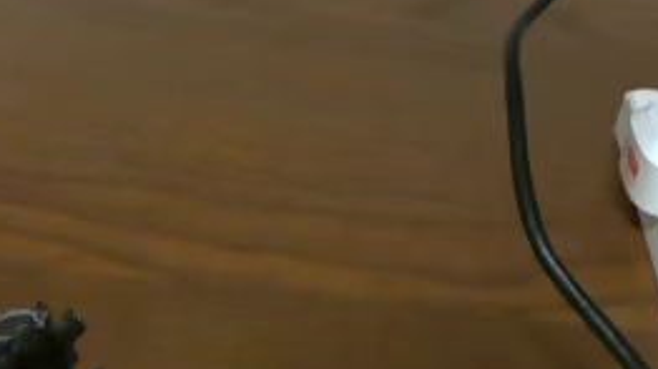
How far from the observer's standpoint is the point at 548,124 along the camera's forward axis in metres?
0.420

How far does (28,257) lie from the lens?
340 mm

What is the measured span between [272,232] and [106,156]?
0.300ft

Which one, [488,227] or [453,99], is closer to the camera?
[488,227]

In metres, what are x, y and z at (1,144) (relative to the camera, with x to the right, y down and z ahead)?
(-0.145, -0.020, 0.396)

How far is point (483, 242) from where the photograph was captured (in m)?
0.350

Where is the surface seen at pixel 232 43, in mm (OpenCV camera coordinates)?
(-54, -81, 477)

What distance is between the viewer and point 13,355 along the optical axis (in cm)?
9.5

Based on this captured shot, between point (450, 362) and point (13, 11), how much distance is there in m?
0.340

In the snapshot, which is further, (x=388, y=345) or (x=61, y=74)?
(x=61, y=74)

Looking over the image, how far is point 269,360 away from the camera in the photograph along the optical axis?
0.302 metres

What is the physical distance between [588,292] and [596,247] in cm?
2.8

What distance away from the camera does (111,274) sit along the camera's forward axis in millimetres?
333

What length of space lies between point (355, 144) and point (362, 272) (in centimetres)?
8.8

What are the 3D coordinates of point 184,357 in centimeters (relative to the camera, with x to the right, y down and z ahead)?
(-4.8, 5.9, 30.3)

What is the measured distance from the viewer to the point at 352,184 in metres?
0.380

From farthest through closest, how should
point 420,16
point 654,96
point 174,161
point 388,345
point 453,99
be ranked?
point 420,16 → point 453,99 → point 174,161 → point 654,96 → point 388,345

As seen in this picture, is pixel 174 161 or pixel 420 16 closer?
pixel 174 161

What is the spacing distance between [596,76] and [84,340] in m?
0.308

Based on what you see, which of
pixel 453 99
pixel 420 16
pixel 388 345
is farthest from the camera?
pixel 420 16

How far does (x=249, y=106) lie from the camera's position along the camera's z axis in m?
0.426

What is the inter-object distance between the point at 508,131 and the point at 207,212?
155 millimetres

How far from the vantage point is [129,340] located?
309 mm
